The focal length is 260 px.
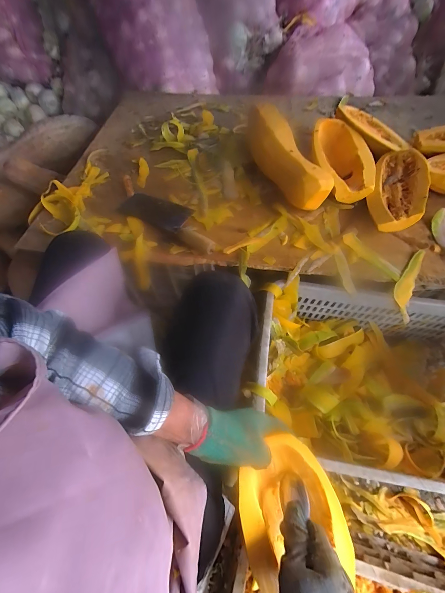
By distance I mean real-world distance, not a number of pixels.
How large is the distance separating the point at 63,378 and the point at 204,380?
0.184 meters

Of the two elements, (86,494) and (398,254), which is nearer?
(86,494)

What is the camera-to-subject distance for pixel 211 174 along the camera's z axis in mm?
691

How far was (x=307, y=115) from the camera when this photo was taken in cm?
91.5

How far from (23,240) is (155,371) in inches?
19.23

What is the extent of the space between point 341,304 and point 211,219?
38.2 centimetres

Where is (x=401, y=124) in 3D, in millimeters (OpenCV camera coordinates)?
(598, -574, 854)

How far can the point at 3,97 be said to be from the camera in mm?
1197

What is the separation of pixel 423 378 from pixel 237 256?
60.6cm

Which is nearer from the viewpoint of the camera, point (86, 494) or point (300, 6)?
point (86, 494)

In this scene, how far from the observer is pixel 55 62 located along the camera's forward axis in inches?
46.76

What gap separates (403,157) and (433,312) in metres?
0.383

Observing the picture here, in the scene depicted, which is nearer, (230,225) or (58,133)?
(230,225)

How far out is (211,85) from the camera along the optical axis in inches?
49.04

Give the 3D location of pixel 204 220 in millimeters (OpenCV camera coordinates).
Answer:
(-42, -182, 614)

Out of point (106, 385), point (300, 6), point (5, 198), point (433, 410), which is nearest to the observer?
point (106, 385)

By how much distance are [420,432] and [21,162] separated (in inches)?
53.80

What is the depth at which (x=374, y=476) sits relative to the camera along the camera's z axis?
421mm

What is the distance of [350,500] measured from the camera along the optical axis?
0.619 meters

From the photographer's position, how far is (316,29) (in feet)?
3.750

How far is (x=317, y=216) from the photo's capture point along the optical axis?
0.623 metres

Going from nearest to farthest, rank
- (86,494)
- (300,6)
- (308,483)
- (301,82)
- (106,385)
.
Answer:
1. (86,494)
2. (106,385)
3. (308,483)
4. (301,82)
5. (300,6)

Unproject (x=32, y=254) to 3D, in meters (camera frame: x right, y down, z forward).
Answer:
(-0.689, -0.152, 0.929)
